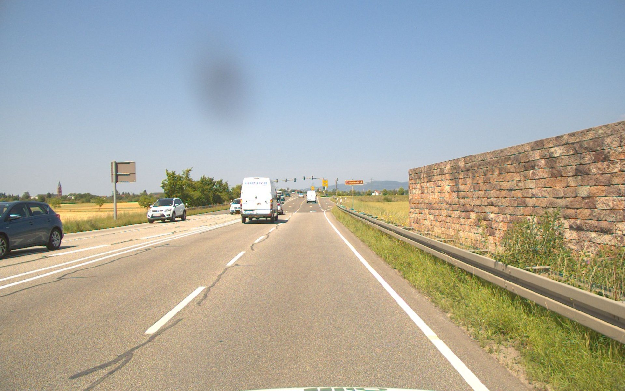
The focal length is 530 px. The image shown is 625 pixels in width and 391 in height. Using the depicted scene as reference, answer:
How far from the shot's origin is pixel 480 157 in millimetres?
11583

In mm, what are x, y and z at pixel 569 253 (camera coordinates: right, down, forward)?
(3249, 747, 6769)

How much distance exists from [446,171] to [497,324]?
8.21 m

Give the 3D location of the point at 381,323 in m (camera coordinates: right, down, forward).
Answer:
(0.79, 1.53, 6.44)

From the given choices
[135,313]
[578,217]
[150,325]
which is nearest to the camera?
[150,325]

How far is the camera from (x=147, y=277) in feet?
33.4

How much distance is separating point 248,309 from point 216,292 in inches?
57.9

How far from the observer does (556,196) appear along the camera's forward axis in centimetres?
845

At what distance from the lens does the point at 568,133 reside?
8.03 m

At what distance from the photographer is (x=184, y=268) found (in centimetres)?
1147

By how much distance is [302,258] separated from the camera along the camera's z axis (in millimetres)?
13360

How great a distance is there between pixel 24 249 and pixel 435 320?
1235 cm

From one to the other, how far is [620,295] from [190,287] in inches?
259

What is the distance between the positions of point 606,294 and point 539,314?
0.74 meters

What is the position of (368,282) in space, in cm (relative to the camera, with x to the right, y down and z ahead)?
(93, 158, 964)

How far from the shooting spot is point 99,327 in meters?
6.26

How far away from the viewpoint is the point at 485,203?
1138cm

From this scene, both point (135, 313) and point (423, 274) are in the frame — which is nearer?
point (135, 313)

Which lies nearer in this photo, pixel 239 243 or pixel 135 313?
pixel 135 313

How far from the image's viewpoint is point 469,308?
704 centimetres

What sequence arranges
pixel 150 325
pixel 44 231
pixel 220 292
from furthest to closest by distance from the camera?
pixel 44 231 > pixel 220 292 > pixel 150 325

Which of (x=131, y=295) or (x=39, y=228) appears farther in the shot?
(x=39, y=228)

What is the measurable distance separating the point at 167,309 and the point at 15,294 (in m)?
3.01
